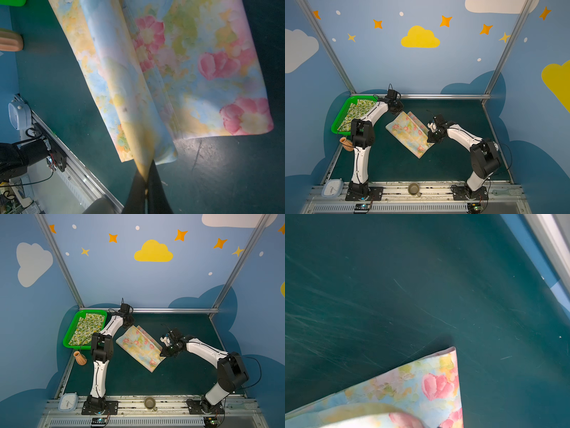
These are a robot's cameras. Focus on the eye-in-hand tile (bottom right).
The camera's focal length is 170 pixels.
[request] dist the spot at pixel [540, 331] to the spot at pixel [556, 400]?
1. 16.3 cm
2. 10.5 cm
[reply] 1.
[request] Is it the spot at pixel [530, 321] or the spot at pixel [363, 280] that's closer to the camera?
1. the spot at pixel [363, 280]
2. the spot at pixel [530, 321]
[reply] 1.
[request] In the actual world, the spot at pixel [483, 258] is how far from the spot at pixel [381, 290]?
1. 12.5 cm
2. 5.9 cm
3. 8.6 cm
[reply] 1.
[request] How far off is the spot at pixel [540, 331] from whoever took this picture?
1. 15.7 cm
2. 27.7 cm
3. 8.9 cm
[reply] 2.
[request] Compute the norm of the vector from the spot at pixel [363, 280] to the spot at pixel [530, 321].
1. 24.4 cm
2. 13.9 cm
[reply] 1.
